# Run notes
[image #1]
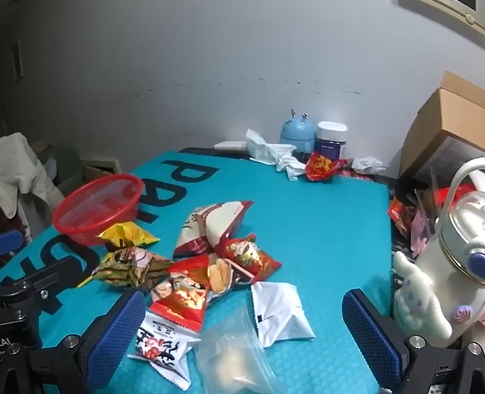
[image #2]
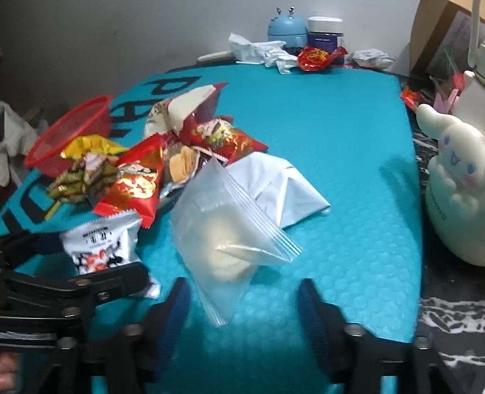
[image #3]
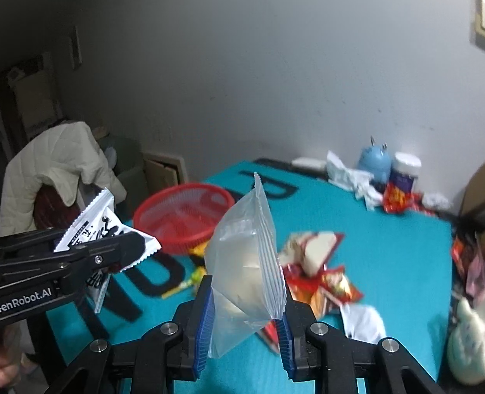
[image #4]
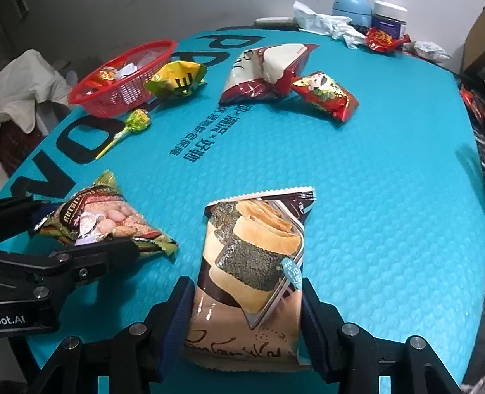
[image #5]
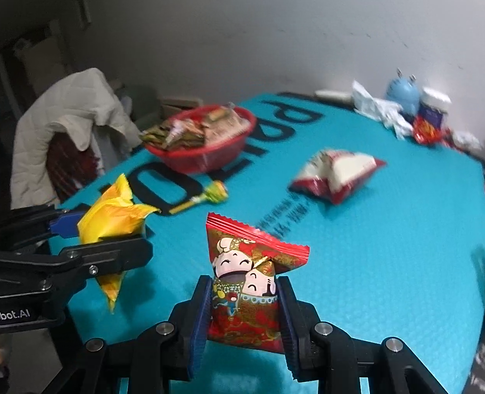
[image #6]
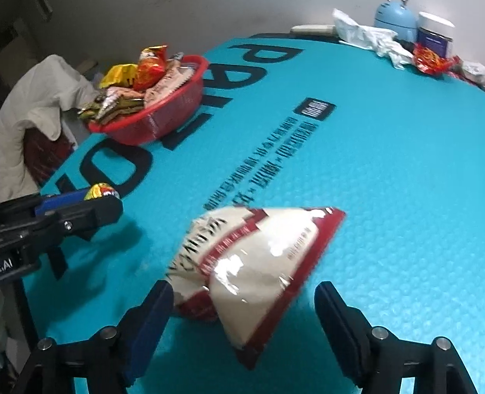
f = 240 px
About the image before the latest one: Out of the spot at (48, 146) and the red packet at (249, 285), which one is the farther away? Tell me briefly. The spot at (48, 146) is further away.
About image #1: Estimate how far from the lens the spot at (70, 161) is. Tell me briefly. The spot at (70, 161) sits about 106.2 cm away.
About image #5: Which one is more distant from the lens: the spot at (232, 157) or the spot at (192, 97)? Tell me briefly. It's the spot at (192, 97).
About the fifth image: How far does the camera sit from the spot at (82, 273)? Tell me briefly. About 9.1 cm from the camera.
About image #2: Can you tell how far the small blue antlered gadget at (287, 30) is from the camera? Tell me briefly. It's roughly 37.5 cm from the lens.
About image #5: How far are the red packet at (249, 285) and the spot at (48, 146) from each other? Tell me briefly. Straight line: 92.5 cm.
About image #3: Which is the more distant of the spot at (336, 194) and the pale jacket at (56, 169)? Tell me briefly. I'd go with the pale jacket at (56, 169).
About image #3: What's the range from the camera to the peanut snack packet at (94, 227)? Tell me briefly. Looks like 14.9 cm.
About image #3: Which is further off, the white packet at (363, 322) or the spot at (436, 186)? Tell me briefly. The spot at (436, 186) is the farther one.
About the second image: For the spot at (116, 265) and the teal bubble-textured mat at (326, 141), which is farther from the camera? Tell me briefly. It would be the teal bubble-textured mat at (326, 141).
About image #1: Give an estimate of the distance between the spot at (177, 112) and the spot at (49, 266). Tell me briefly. 68.5 cm or so.
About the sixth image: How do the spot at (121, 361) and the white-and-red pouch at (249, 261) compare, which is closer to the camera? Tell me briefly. It looks like the spot at (121, 361) is nearer.
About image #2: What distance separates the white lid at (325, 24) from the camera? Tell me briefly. I'd estimate 34.0 cm.
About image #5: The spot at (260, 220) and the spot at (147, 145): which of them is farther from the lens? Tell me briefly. the spot at (147, 145)
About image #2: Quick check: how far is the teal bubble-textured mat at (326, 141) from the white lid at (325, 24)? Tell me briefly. The distance is about 30.8 cm.
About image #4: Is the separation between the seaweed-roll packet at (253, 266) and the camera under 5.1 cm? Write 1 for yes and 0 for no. 0
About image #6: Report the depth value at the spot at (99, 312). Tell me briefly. It's roughly 16.0 cm from the lens.
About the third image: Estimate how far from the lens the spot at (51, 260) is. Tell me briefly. 9.2 cm, roughly.
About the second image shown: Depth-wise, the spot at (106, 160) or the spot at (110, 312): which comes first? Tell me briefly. The spot at (110, 312) is closest.
